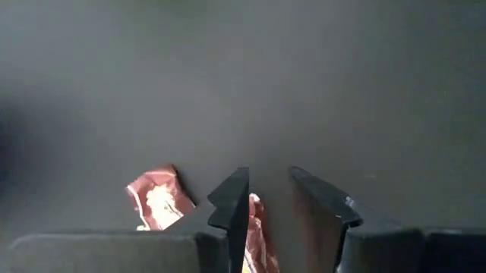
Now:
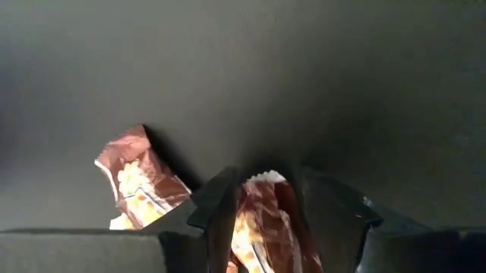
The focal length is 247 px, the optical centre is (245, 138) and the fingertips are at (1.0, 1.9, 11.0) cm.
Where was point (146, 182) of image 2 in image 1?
[170, 198]
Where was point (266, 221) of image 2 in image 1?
[253, 232]
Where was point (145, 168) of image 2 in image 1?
[170, 189]
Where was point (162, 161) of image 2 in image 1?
[180, 186]
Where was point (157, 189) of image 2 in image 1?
[177, 202]
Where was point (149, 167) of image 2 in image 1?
[174, 189]
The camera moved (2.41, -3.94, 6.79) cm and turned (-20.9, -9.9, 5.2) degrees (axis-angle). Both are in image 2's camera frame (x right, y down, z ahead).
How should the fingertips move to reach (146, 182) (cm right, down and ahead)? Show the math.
Match in image 1: (170, 198)
Lens distortion: small
Corrected for the turn = (170, 198) rotated by (20.9, 9.9, -5.2) degrees = (218, 110)
Disparity in x = 218 - 146 = 72 px
Pixels from centre = 218 - 245 = -27 px
Depth = (focal length * move right - pixels from centre * move ahead) / disparity = (247 * 2.41 - (-27) * 6.79) / 72 = (595.27 - (-183.33)) / 72 = 778.6 / 72 = 10.8 cm
Right of the camera = (x - centre x) * depth / focal length = (146 - 245) * 10.8 / 247 = -4.3 cm
Down from the camera = (y - centre y) * depth / focal length = (182 - 138) * 10.8 / 247 = 1.9 cm
Offset = (right, down, depth) - fingertips = (-4.3, 1.9, 10.8) - (1.0, 1.9, 11.0) = (-5.3, 0.0, -0.2) cm
Between the fingers? no
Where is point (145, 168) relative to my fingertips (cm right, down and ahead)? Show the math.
Match in image 1: (170, 189)
Lens distortion: small
Corrected for the turn = (170, 189) rotated by (20.9, 9.9, -5.2) degrees = (216, 102)
Disparity in x = 216 - 145 = 71 px
Pixels from centre = 216 - 245 = -29 px
Depth = (focal length * move right - pixels from centre * move ahead) / disparity = (247 * 2.41 - (-29) * 6.79) / 71 = (595.27 - (-196.91)) / 71 = 792.18 / 71 = 11.2 cm
Right of the camera = (x - centre x) * depth / focal length = (145 - 245) * 11.2 / 247 = -4.5 cm
Down from the camera = (y - centre y) * depth / focal length = (168 - 138) * 11.2 / 247 = 1.4 cm
Offset = (right, down, depth) - fingertips = (-4.5, 1.4, 11.2) - (1.0, 1.9, 11.0) = (-5.5, -0.5, 0.2) cm
Between the fingers? no
